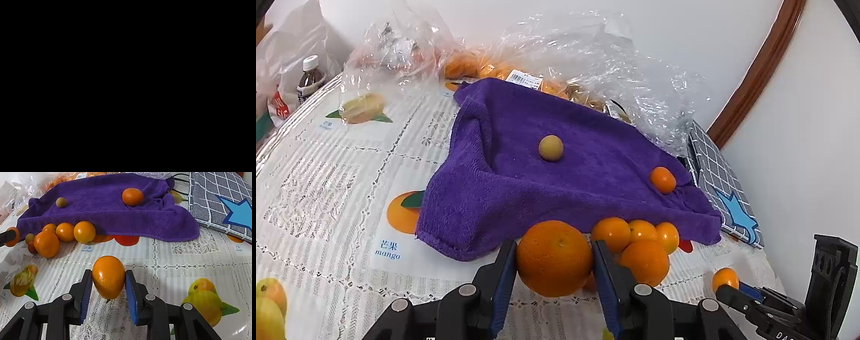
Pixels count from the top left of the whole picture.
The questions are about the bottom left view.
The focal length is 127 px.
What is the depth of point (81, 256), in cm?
18.0
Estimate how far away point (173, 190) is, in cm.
28.0
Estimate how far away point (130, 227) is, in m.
0.182
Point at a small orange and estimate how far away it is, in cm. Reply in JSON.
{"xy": [108, 278], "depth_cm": 10.4}
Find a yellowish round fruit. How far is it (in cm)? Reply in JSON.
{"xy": [61, 202], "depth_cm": 28.7}
